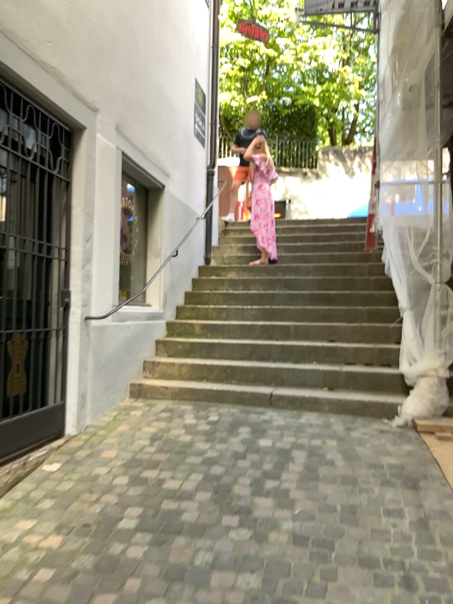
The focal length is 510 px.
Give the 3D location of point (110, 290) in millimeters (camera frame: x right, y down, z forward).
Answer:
(-945, -81, 4113)

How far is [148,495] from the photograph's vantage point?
2.63m

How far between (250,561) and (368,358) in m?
2.71

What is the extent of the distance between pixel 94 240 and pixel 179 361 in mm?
1576

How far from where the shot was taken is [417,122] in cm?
373

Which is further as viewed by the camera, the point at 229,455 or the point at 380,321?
the point at 380,321

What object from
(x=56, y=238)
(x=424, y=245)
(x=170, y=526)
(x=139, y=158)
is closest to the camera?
(x=170, y=526)

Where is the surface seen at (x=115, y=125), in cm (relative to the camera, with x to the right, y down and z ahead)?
(-90, -141, 407)

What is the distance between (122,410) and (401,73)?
3379mm

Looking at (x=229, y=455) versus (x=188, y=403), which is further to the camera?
(x=188, y=403)

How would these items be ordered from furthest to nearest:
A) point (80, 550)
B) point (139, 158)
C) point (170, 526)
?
point (139, 158) → point (170, 526) → point (80, 550)

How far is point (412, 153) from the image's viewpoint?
12.4 ft

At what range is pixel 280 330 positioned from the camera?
4984 mm

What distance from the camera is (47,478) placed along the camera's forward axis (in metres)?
2.84

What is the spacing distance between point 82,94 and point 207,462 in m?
2.56

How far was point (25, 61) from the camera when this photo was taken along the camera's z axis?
2848 mm

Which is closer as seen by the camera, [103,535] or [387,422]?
[103,535]

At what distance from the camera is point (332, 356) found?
179 inches

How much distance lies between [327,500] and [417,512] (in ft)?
1.39

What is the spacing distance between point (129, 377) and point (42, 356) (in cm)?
118

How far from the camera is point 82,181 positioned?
3.54 m

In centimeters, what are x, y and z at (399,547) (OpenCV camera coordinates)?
(73, 105, 216)

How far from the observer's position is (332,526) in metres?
2.33
